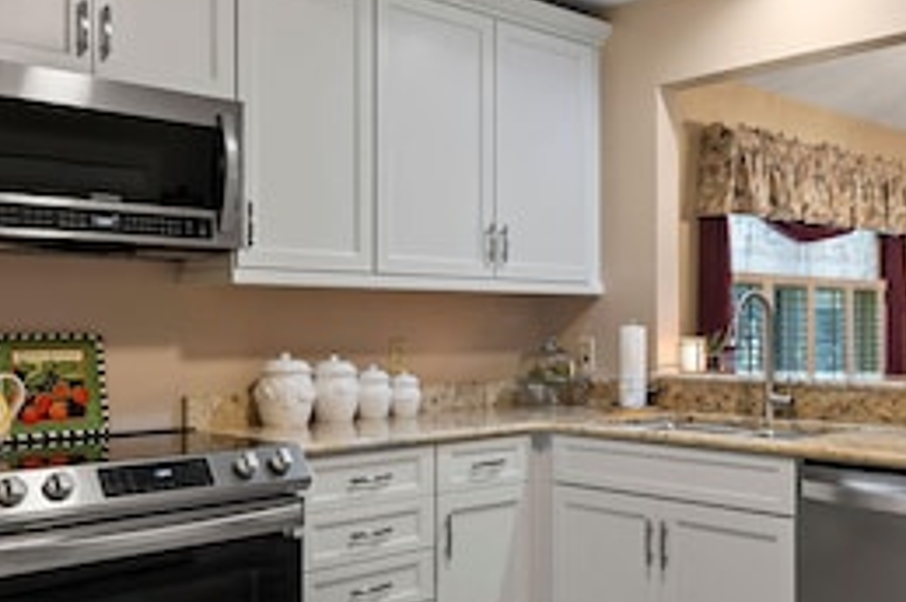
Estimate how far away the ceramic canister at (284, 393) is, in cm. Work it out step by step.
Opposite edges: (284, 353), (284, 433)
Actual span ≈ 24.6 cm
Span in the image = 433 - 353 = 80 px
Focal length ≈ 1080 px
Depth = focal length · actual span / span in the image = 1080 · 24.6 / 80 = 332.1 cm
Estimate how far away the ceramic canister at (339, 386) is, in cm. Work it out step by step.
Opposite edges: (337, 354), (336, 427)
Actual span ≈ 23.2 cm
Span in the image = √((337 - 336)² + (427 - 354)²) = 73 px
Depth = focal length · actual span / span in the image = 1080 · 23.2 / 73 = 343.2 cm
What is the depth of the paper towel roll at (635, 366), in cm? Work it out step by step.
Opposite edges: (634, 323), (633, 409)
Actual span ≈ 32.1 cm
Span in the image = √((634 - 633)² + (409 - 323)²) = 86 px
Depth = focal length · actual span / span in the image = 1080 · 32.1 / 86 = 403.1 cm
